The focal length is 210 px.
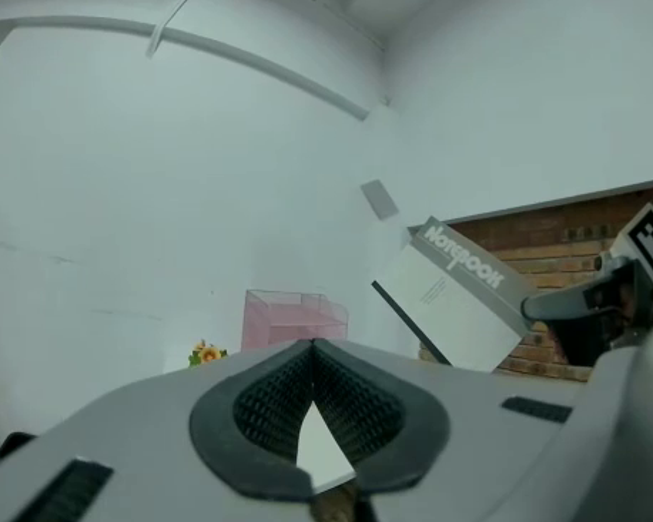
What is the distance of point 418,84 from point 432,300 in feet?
4.530

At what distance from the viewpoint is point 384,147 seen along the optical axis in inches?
40.38

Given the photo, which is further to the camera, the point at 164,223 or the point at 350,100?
the point at 350,100

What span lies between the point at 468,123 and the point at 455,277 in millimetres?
980

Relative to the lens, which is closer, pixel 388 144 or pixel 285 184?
pixel 285 184

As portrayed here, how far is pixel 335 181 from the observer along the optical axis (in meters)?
1.028

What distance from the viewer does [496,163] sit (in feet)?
2.335

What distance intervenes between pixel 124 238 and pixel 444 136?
1.417 meters

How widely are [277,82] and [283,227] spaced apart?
2.475 feet

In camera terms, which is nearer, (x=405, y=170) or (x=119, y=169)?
(x=119, y=169)

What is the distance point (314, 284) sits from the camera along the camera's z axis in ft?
3.101

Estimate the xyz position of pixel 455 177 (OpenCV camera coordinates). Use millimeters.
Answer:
(597, -372, 866)

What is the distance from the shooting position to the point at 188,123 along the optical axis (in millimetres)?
637

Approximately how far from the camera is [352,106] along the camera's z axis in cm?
106.6

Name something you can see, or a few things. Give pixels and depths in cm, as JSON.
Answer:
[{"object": "tilted notebook", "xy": [455, 301], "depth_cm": 25.4}]

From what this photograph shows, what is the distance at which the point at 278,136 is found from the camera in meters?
0.856

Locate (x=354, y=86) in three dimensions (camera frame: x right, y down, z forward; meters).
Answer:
(0.183, -1.051, 1.061)

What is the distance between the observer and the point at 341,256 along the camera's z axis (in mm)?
1031
